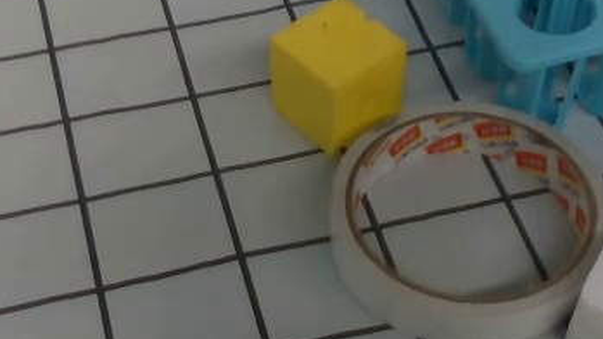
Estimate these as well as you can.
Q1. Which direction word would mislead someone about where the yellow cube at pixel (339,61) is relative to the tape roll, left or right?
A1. right

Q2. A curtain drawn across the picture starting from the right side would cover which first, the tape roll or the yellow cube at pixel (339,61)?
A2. the tape roll

